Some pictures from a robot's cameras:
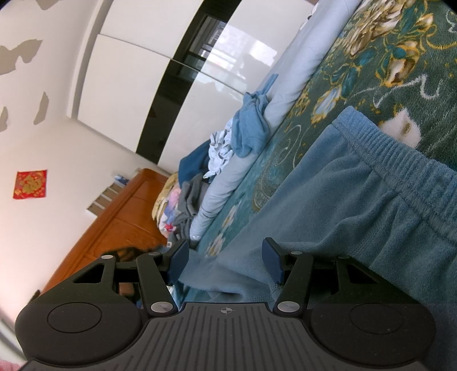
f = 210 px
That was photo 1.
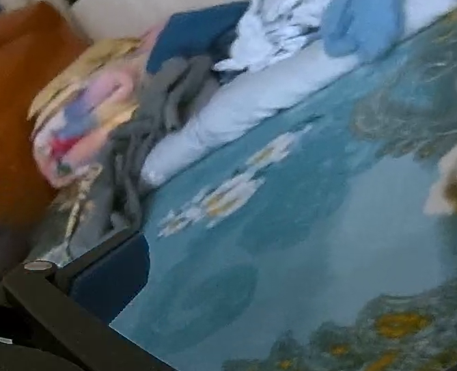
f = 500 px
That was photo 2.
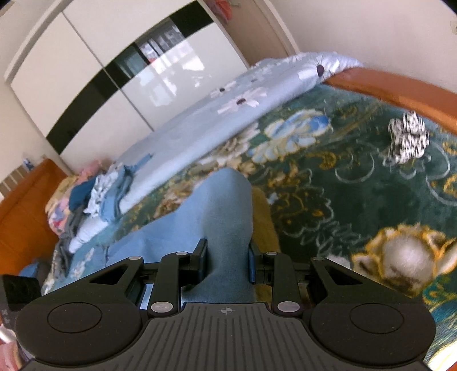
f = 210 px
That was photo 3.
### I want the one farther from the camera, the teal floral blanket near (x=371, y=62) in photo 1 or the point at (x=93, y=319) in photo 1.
The teal floral blanket near (x=371, y=62) in photo 1.

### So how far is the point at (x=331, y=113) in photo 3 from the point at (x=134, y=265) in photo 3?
0.45 m.

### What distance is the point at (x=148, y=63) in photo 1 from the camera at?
1.58 m.

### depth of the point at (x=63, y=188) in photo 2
1.45 m.

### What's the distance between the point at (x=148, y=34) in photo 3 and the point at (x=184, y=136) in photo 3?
1.39 m.

